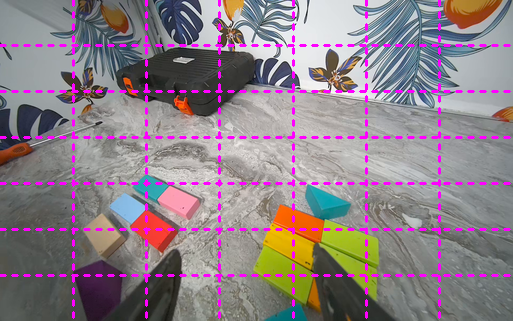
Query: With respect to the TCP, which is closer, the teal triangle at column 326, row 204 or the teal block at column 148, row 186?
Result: teal triangle
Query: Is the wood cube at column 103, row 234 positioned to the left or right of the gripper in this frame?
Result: left
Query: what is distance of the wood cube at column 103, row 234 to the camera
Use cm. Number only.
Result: 25.0
